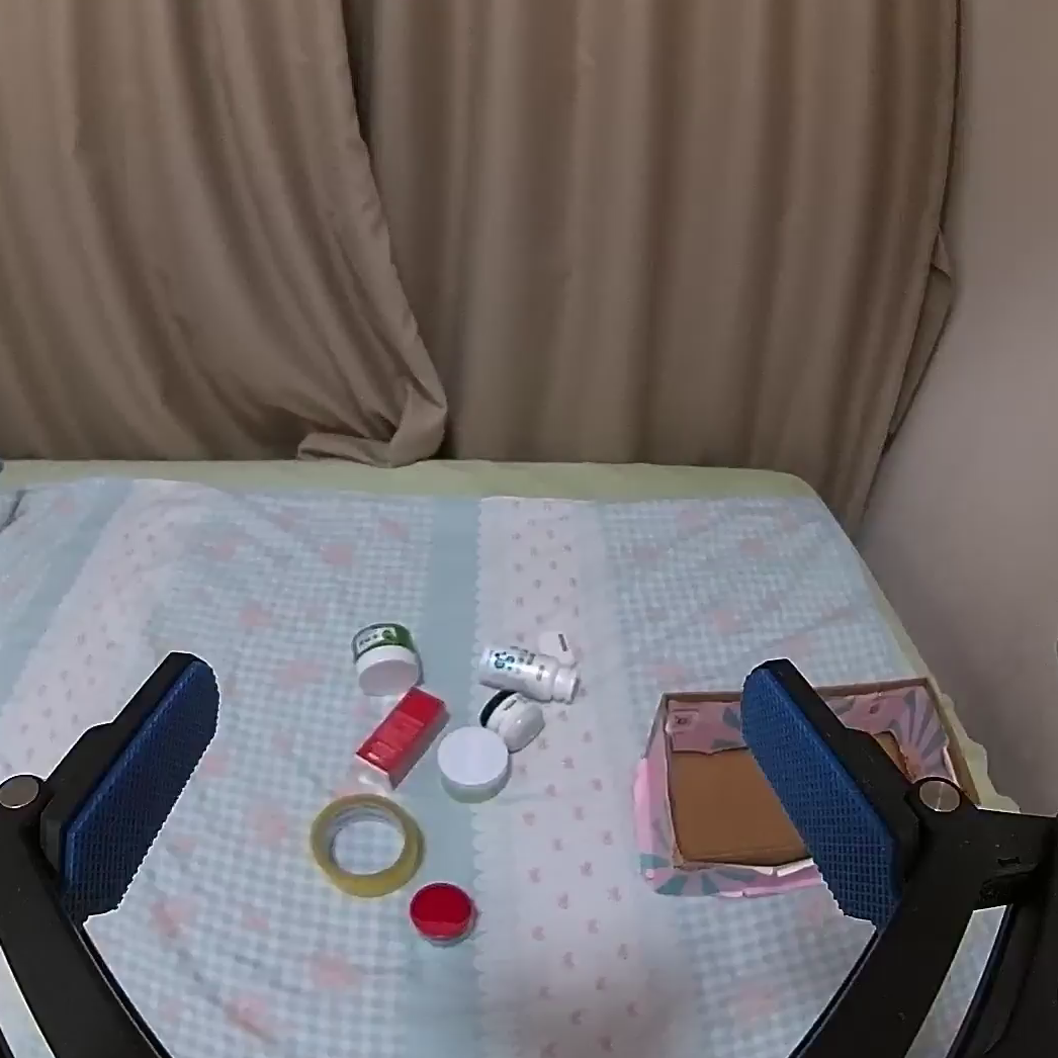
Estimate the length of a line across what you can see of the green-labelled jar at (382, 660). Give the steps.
Actual span ≈ 7.0 cm
Opposite edges: (355, 668), (417, 650)
Span in pixels = √((417 - 355)² + (668 - 650)²) = 65 px
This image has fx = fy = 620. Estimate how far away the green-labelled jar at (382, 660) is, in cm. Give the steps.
Depth = focal length · actual span / span in pixels = 620 · 7.0 / 65 = 66.8 cm
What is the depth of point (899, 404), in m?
0.905
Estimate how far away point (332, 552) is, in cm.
83.6
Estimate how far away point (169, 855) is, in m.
0.473
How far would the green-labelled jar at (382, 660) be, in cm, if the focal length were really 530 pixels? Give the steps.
Depth = focal length · actual span / span in pixels = 530 · 7.0 / 65 = 57.1 cm
